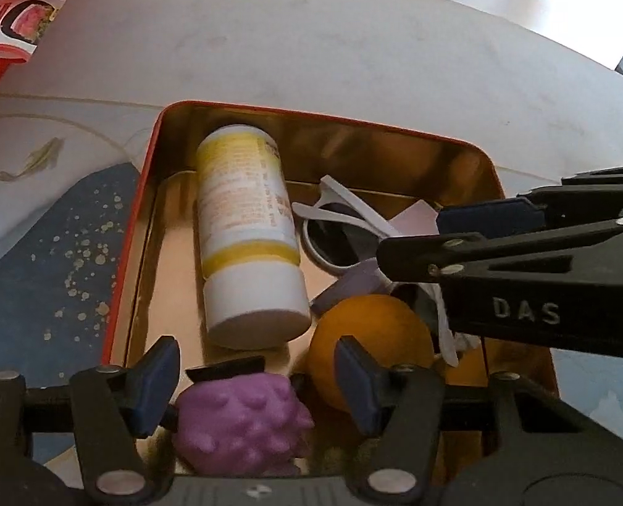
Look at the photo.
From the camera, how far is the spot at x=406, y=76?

The spot at x=406, y=76 has a depth from the camera of 38.6 cm.

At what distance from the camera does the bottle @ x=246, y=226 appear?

The bottle @ x=246, y=226 has a depth from the camera of 19.7 cm.

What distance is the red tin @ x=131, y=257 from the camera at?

The red tin @ x=131, y=257 sits 17.2 cm from the camera.

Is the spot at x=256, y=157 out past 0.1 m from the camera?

yes

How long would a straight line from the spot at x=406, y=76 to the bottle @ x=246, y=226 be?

The Euclidean distance from the spot at x=406, y=76 to the bottle @ x=246, y=226 measures 26.5 cm.

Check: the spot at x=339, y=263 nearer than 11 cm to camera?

no

